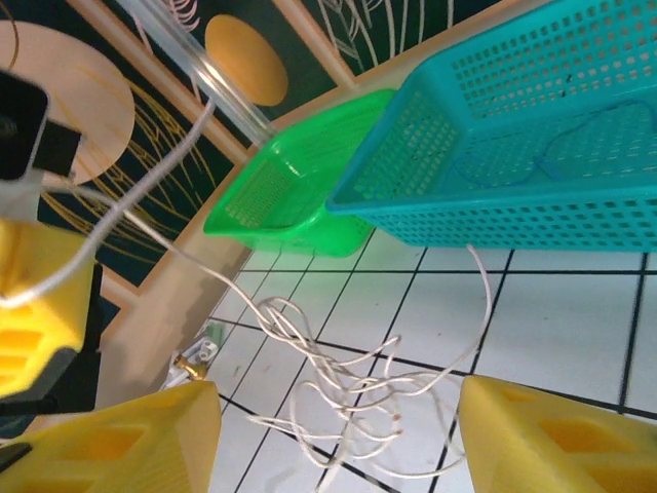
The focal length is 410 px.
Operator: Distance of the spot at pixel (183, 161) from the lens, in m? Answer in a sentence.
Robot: The depth of the spot at pixel (183, 161) is 0.770 metres.
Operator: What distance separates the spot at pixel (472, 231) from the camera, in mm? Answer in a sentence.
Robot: Looking through the camera, the spot at pixel (472, 231) is about 355 millimetres away.
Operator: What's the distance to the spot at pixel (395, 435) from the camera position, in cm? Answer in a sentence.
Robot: Relative to the camera, the spot at pixel (395, 435) sits at a depth of 32.5 centimetres.
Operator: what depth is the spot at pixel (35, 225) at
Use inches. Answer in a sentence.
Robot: The spot at pixel (35, 225) sits 3.7 inches from the camera.
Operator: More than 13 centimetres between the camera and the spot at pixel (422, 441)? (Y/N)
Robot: Y.
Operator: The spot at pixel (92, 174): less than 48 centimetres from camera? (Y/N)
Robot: N.
